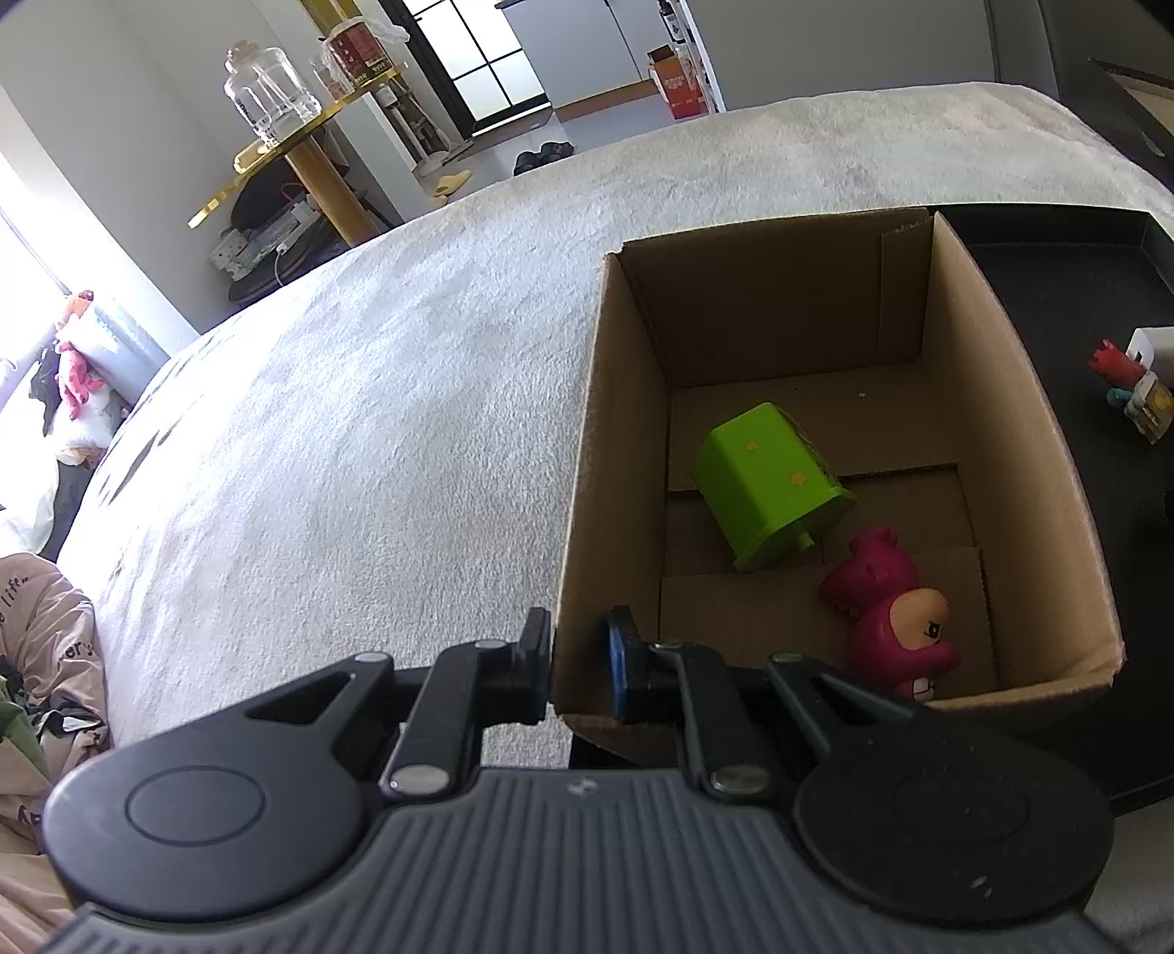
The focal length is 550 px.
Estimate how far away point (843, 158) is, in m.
0.386
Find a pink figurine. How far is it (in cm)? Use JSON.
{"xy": [891, 624], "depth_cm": 14.4}
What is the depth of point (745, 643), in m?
0.187
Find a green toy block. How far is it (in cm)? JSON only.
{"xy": [770, 485], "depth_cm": 17.4}
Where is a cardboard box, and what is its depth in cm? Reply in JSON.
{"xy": [609, 470], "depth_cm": 17.0}
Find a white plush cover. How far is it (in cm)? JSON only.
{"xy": [330, 412], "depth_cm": 44.6}
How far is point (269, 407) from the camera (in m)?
0.529
